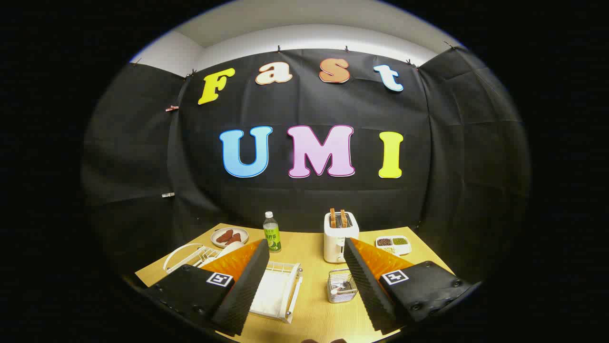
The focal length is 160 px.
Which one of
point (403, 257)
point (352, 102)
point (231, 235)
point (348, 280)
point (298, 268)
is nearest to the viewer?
point (348, 280)

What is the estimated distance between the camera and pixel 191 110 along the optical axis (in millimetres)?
749

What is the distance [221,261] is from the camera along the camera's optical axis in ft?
0.29

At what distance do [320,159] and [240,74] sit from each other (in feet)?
2.72

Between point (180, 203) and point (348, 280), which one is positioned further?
point (180, 203)

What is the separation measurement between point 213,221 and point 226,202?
0.21 m

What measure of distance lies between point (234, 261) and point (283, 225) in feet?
2.51

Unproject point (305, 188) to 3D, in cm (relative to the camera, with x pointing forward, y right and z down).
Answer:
(79.3, -1.8, 6.4)

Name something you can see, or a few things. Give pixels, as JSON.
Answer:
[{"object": "plate", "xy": [231, 247]}, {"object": "table", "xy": [314, 314]}]

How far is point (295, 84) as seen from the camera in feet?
2.37

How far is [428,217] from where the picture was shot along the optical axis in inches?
31.06

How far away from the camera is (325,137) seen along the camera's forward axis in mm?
764

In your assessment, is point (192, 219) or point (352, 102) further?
point (192, 219)

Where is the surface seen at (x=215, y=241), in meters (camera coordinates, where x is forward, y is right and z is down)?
(0.581, -0.437, 0.342)

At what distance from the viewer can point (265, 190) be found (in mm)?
796

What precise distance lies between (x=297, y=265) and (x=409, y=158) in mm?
854

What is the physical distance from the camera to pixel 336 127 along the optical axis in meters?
0.76

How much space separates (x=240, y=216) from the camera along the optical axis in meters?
0.83
